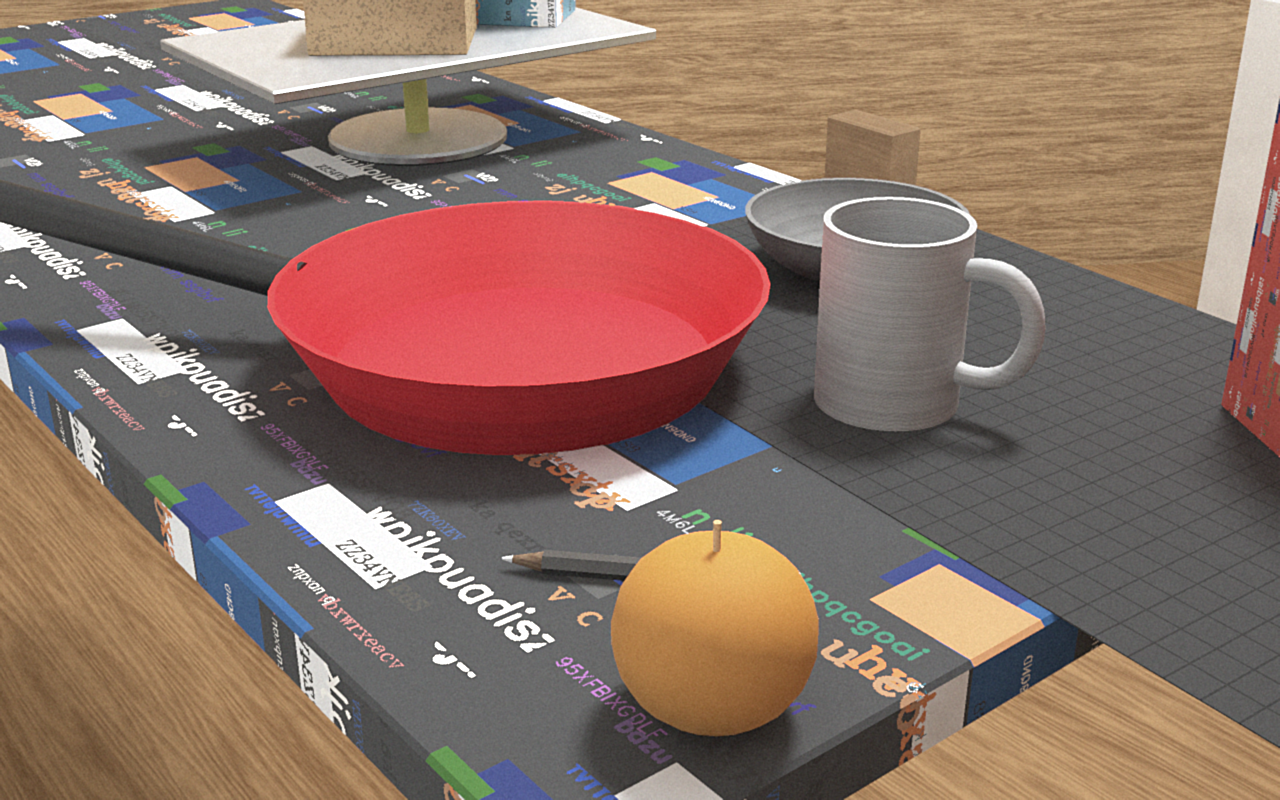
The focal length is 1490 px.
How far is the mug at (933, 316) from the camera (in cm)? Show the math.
True size ≈ 9.8 cm
Edge pixels: (819, 310), (1044, 322)
Size in the image = √((1044 − 819)² + (322 − 310)²) = 225 px
Depth = focal length × true size / size in the image = 1490 × 9.8 / 225 = 64.9 cm
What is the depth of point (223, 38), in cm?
105.2
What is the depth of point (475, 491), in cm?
62.5
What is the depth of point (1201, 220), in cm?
333.1
